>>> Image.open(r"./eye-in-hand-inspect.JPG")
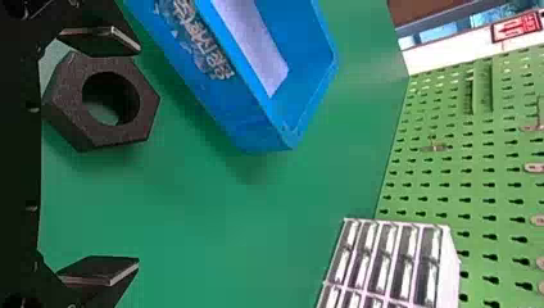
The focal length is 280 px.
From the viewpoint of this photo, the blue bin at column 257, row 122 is 0.37 m away.
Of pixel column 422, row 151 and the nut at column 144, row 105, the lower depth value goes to the nut at column 144, row 105.
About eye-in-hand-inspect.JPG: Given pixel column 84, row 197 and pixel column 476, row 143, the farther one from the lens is pixel column 476, row 143.
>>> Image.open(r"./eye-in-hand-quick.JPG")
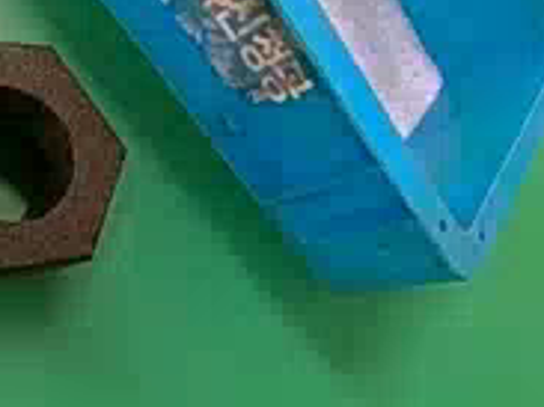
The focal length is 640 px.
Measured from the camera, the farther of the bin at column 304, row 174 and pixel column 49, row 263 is the bin at column 304, row 174.
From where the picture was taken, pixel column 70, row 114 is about 0.26 m away.
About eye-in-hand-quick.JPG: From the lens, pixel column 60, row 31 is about 0.32 m away.
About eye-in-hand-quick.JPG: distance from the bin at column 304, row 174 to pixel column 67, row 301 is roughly 0.13 m
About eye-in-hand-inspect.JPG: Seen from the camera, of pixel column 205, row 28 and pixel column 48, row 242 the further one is pixel column 205, row 28.
